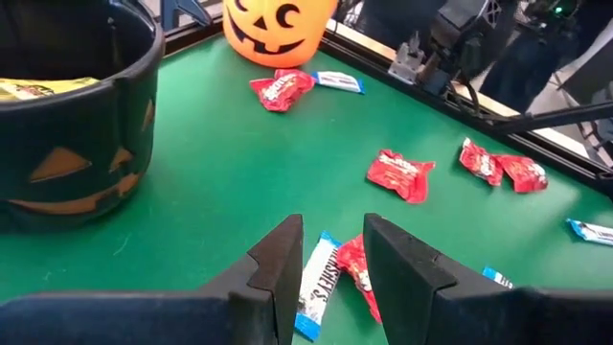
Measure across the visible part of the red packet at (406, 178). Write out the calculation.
Actual size ≈ 7.4 cm
Opposite edges: (369, 168), (428, 184)
Apparent size = √((428 - 369)² + (184 - 168)²) = 61 px
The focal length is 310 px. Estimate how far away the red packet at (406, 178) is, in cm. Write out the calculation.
Distance = focal length · actual size / apparent size = 310 · 7.4 / 61 = 37.6 cm
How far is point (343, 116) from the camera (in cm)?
45.4
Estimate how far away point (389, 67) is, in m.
0.586
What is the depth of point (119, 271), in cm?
22.8
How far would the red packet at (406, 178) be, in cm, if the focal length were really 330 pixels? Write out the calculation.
Distance = focal length · actual size / apparent size = 330 · 7.4 / 61 = 40.0 cm
